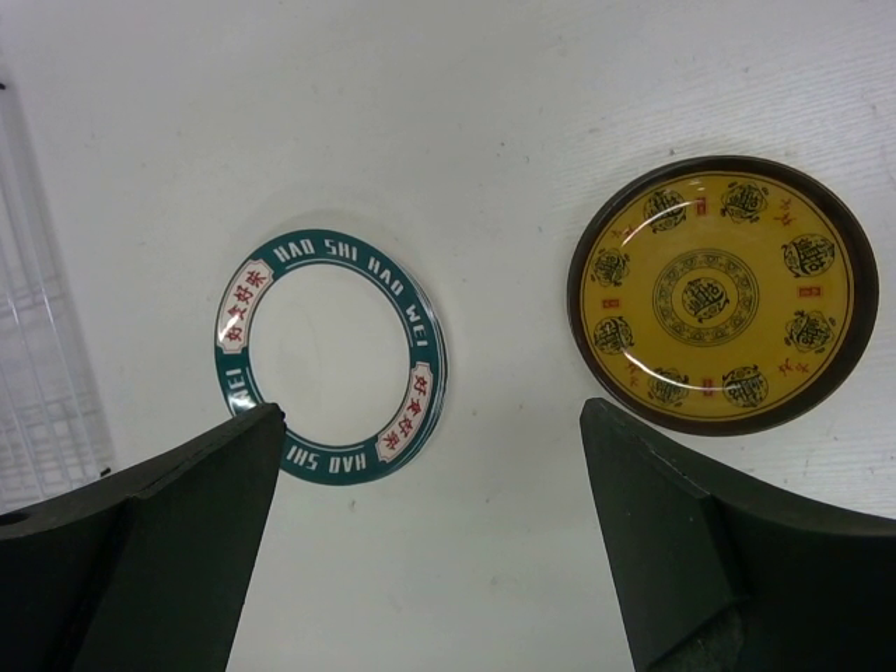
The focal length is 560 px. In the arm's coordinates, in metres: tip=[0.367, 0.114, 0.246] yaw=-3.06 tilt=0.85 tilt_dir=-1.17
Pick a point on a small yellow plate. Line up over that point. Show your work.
Small yellow plate: pixel (723, 287)
Spot straight below the gripper: (560, 343)
Error right in the picture ≈ 0.092 m
Error up in the picture ≈ 0.035 m
Picture right, in the arm's axes = (cos(yaw), sin(yaw)) = (cos(-3.06), sin(-3.06)) = (-0.997, -0.082)
Picture up, in the arm's axes = (-sin(yaw), cos(yaw)) = (0.082, -0.997)
Move = error right * picture right + error up * picture up = 0.092 * (-0.997, -0.082) + 0.035 * (0.082, -0.997) = (-0.089, -0.042) m
Goal = tip + move = (0.367, 0.114) + (-0.089, -0.042) = (0.278, 0.072) m
Length of the move = sqrt((-0.089)^2 + (-0.042)^2) = 0.098 m
Lined up already (within 0.02 m)? 0.098 >= 0.02, so no
